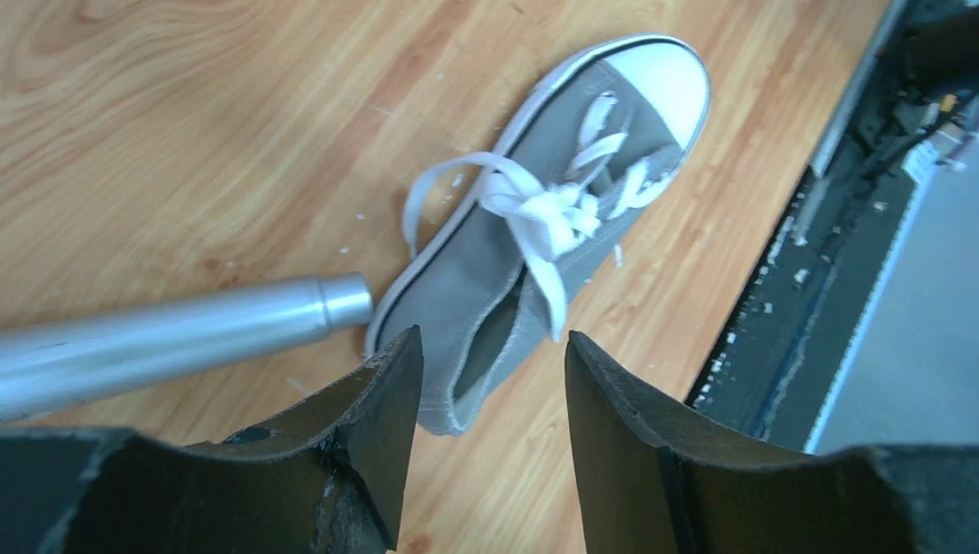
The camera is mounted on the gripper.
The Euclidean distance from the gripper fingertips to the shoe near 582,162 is 4.9 inches.
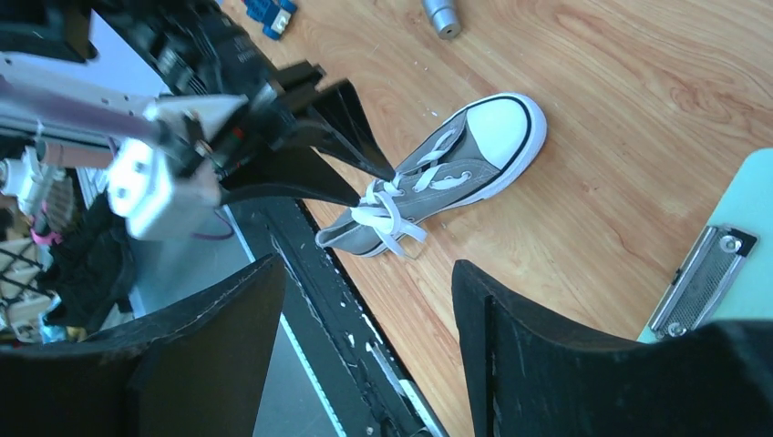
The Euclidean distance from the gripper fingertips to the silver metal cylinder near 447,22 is 13.7 inches.
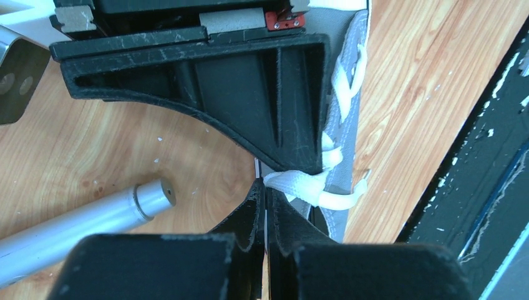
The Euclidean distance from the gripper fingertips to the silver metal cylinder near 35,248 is 6.9 inches.
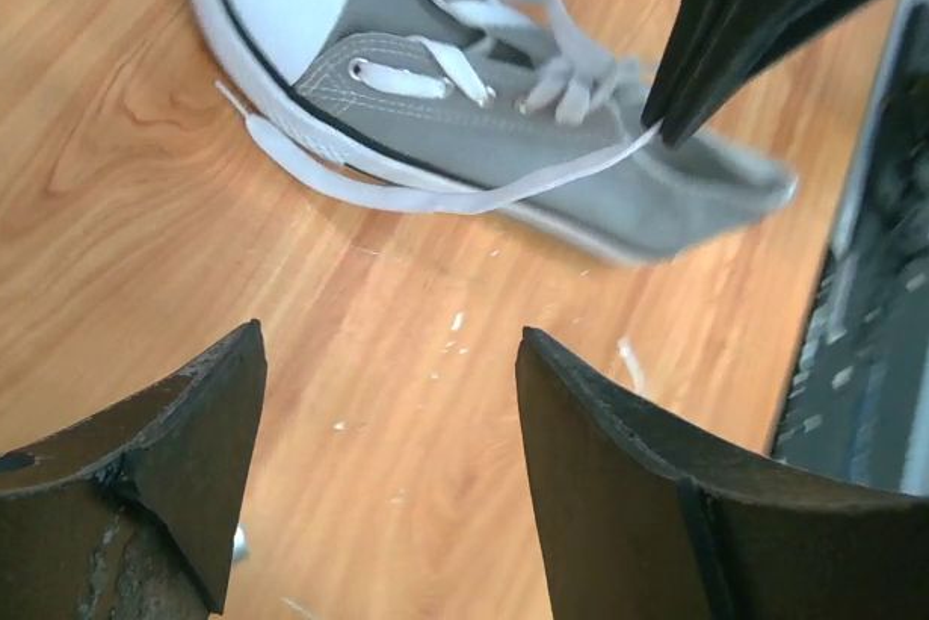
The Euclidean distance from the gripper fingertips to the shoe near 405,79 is 5.0 inches.
